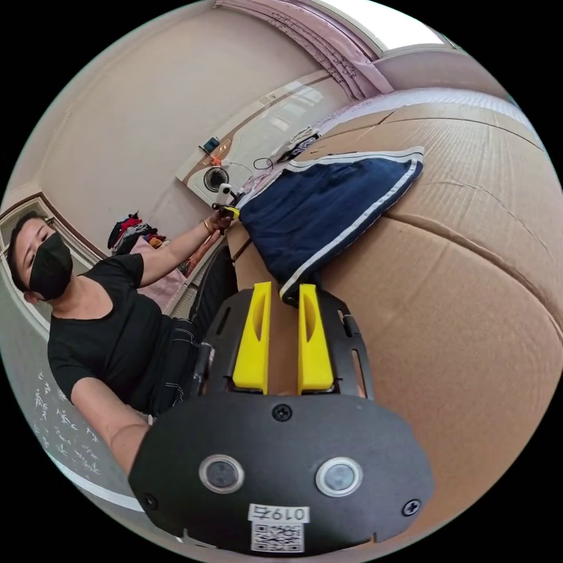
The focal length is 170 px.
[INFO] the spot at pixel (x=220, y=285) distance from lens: 70 cm
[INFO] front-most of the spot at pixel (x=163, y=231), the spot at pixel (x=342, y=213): the spot at pixel (x=342, y=213)
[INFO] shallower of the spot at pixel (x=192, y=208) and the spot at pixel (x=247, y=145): the spot at pixel (x=247, y=145)
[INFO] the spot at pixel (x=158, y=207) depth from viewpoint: 133 cm
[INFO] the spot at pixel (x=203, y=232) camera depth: 66 cm
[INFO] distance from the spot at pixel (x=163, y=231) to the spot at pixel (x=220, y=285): 140 cm
